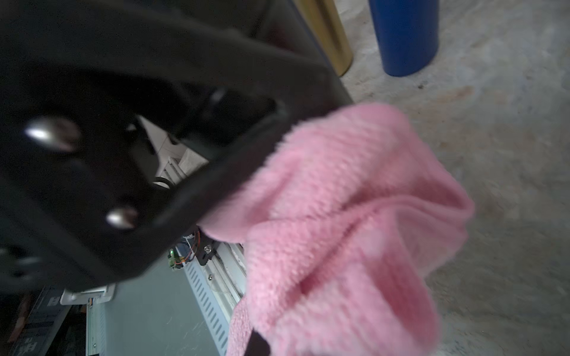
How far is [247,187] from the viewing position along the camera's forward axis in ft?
0.199

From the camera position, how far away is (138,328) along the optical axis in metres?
0.476

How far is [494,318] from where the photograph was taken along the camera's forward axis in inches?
6.59

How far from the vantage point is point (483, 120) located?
21.1cm

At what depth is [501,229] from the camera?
0.180 m

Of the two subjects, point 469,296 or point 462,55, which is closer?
point 469,296

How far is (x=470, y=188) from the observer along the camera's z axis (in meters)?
0.200

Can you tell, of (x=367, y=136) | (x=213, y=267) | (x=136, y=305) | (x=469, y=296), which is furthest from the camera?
(x=136, y=305)

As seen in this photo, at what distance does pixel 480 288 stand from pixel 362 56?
1.071 feet

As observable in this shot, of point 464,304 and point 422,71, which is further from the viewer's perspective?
point 422,71

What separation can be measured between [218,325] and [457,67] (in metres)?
0.480

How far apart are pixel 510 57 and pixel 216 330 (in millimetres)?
510

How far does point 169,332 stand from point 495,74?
2.051 ft

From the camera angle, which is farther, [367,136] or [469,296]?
[469,296]

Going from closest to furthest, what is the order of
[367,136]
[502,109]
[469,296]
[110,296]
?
[367,136], [469,296], [502,109], [110,296]

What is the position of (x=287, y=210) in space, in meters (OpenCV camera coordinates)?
(0.003, 0.006, 0.056)

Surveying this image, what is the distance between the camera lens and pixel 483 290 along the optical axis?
17.6cm

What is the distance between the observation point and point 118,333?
0.527m

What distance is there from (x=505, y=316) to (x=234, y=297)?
320 mm

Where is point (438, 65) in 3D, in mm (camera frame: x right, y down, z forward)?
(209, -148, 256)

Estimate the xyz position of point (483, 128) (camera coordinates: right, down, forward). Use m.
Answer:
(0.218, -0.060, 0.210)

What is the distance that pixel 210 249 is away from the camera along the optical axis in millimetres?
391

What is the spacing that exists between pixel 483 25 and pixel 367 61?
0.129 meters
